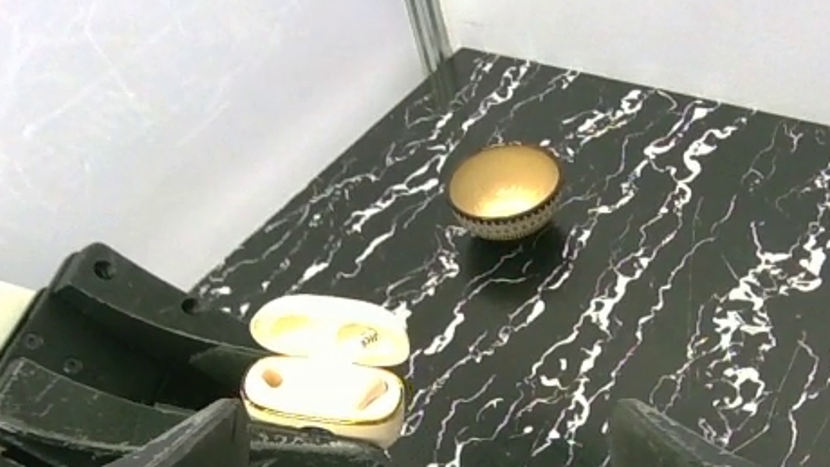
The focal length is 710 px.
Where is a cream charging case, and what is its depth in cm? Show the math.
Location: (325, 381)
Endpoints: (263, 358), (397, 377)
Span in pixels = √((397 - 263)² + (377 - 358)²) = 135 px
Actual span ≈ 4.5 cm
Distance = focal length × actual span / span in pixels = 710 × 4.5 / 135 = 23.7 cm
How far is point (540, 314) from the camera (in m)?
0.629
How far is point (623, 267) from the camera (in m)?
0.642
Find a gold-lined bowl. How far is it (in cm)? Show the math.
Location: (502, 190)
Endpoints: (448, 192), (558, 192)
Span in pixels = 558 - 448 = 110 px
Actual span ≈ 10.5 cm
Distance = focal length × actual span / span in pixels = 710 × 10.5 / 110 = 67.8 cm
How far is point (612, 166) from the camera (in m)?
0.732
